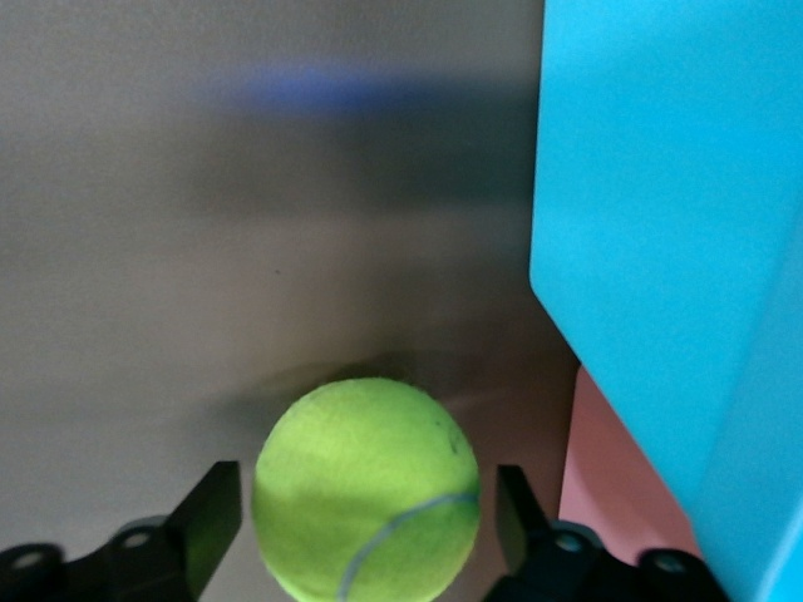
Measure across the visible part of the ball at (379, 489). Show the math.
Real span ≈ 6.2 cm
Edges: (254, 489), (478, 489)
Apparent span = 478 − 254 = 224 px
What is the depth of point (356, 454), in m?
0.12
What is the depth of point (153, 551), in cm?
10.5
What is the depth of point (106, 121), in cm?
11.2
